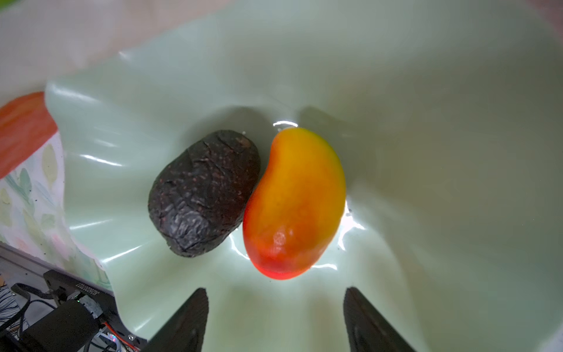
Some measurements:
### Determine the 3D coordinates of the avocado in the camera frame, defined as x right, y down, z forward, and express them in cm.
(-3.7, 0.3, 10.2)

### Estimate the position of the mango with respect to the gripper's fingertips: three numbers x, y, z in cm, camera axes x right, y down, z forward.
(0.9, -4.3, -0.2)

